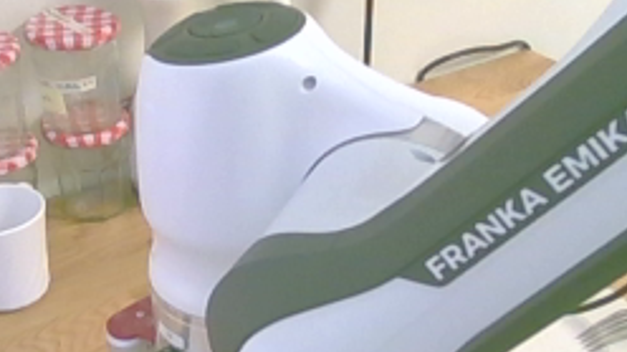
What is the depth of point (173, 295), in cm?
47.4
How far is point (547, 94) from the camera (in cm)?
28.8
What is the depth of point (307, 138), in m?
0.419
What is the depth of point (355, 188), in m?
0.378
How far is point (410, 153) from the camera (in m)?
0.397
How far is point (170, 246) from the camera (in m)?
0.457
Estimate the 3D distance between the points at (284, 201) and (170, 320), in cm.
9.0
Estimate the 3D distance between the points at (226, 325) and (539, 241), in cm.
11.9
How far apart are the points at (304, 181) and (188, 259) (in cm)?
6.6
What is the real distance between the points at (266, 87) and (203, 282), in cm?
10.1
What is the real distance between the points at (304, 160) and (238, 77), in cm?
4.9
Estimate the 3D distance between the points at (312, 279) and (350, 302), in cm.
1.6
